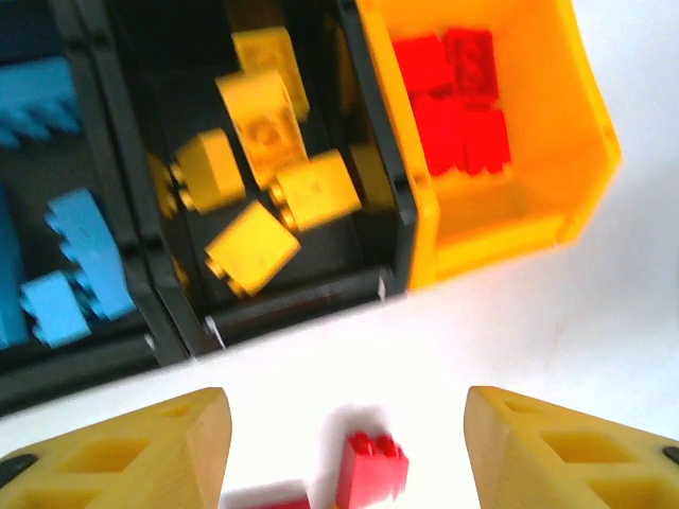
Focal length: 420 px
fingers-to-yellow bin at <578, 138> vertical offset, tool frame:
Up: 1.2 inches.
required lateral move for the yellow bin at <578, 138>:
Right.
